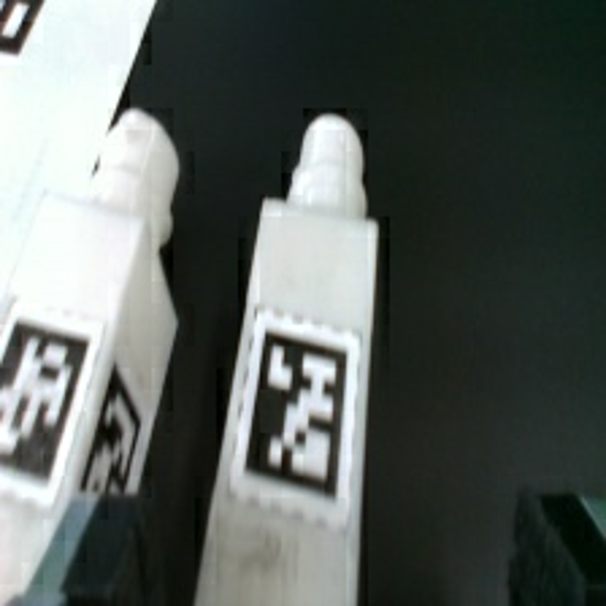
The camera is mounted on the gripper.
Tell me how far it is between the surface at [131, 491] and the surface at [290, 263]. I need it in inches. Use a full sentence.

The straight-line distance between the surface at [131, 491] and the surface at [290, 263] is 2.2 inches.

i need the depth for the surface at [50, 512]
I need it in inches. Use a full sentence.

Seen from the camera, the surface at [50, 512] lies at a depth of 3.5 inches.

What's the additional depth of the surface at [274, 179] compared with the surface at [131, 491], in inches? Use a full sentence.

The difference in camera distance, the surface at [274, 179] minus the surface at [131, 491], is 1.6 inches.

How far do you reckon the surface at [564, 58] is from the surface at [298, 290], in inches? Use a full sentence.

The real-world distance between the surface at [564, 58] and the surface at [298, 290] is approximately 5.5 inches.

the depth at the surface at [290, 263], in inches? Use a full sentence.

The image puts the surface at [290, 263] at a depth of 4.2 inches.

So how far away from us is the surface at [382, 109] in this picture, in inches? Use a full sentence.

The image puts the surface at [382, 109] at a depth of 6.6 inches.

